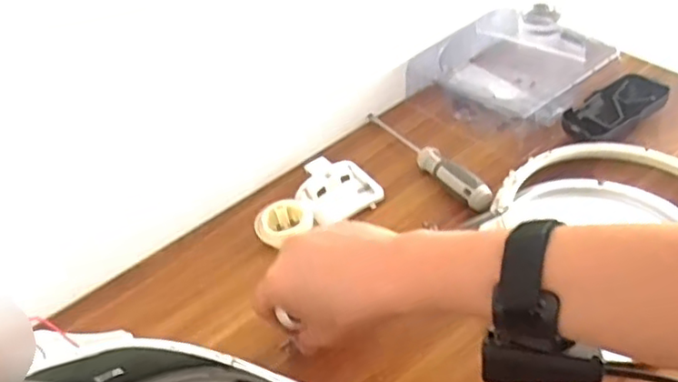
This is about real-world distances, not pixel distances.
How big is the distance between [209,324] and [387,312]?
21.4cm

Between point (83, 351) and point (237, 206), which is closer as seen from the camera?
point (83, 351)

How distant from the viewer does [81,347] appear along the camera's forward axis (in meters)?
0.520

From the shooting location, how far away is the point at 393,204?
61.7 centimetres

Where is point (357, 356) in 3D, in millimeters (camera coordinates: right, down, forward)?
(14, 128, 496)

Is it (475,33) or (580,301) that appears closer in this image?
(580,301)

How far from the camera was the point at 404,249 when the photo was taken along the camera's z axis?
393mm

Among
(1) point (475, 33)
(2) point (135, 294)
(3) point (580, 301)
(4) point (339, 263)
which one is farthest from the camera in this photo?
(1) point (475, 33)

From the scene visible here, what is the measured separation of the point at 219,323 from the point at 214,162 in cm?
55.6

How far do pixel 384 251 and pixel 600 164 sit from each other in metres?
0.319

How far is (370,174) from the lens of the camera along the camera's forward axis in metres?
0.646

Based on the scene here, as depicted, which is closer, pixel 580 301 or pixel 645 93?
pixel 580 301

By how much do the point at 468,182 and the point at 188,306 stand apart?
27.4cm

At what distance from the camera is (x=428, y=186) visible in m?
0.623

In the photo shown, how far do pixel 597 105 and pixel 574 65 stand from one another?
5.9 centimetres

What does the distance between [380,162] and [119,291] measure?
0.924 feet

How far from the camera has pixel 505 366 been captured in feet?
1.281

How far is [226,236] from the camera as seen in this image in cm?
60.6

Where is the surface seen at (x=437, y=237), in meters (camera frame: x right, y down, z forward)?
(0.059, 0.028, 0.385)

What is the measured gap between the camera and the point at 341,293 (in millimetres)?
403

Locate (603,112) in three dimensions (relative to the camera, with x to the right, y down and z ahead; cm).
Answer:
(26.5, -7.8, 63.9)

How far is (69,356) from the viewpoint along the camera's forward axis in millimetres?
518

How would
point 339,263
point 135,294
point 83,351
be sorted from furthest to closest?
point 135,294 > point 83,351 > point 339,263
